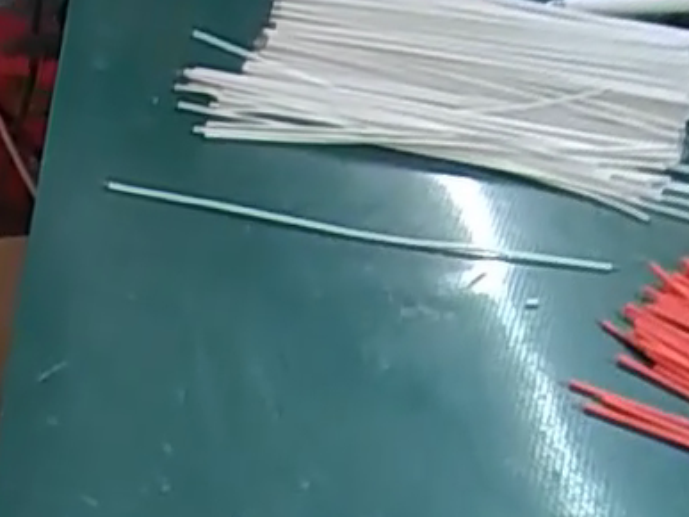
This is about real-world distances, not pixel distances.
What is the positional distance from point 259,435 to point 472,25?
199 millimetres

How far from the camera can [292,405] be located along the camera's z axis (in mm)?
254

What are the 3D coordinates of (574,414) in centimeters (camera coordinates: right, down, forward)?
(5.2, 3.6, 24.7)

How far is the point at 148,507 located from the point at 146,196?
118 millimetres

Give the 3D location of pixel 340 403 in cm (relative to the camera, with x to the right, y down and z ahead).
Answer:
(-0.1, 3.4, 25.4)

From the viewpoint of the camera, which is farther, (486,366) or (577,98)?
(577,98)

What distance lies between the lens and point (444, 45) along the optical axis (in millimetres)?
379

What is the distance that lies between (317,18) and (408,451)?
19.9cm

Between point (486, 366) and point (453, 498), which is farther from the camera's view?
point (486, 366)

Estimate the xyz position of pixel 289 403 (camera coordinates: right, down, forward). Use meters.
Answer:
(-0.013, 0.033, 0.254)

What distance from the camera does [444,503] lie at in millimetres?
228

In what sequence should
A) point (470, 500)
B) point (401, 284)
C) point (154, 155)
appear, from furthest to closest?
1. point (154, 155)
2. point (401, 284)
3. point (470, 500)

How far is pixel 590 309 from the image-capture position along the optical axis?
0.918 feet

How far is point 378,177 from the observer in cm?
33.2

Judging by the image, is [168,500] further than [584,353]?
No

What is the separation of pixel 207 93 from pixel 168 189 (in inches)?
2.31

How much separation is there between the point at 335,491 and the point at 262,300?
0.07 metres

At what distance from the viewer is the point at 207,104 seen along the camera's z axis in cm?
36.8

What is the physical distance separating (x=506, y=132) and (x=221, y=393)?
13.9cm

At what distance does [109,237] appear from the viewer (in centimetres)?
31.0

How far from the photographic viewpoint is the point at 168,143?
34.9 centimetres

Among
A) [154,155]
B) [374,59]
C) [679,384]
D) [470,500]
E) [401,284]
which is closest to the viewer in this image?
[470,500]

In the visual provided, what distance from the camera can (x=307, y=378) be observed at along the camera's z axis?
26.2cm
